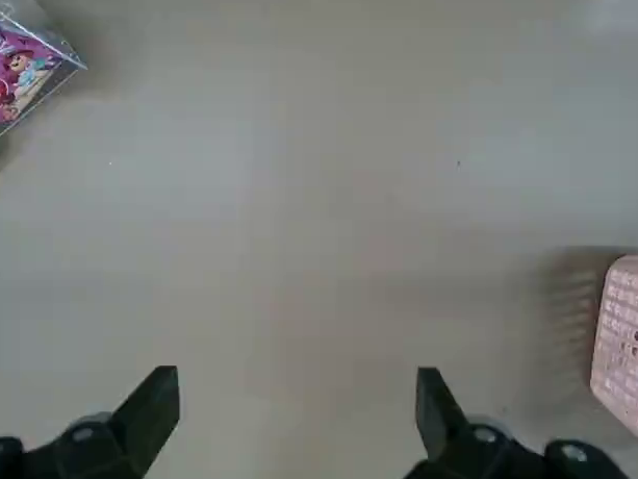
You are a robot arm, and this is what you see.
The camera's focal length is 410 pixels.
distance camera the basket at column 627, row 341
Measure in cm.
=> 53.3 cm
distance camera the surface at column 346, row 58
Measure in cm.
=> 56.9 cm
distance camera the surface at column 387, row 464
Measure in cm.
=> 64.3 cm
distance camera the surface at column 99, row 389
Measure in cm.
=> 63.3 cm
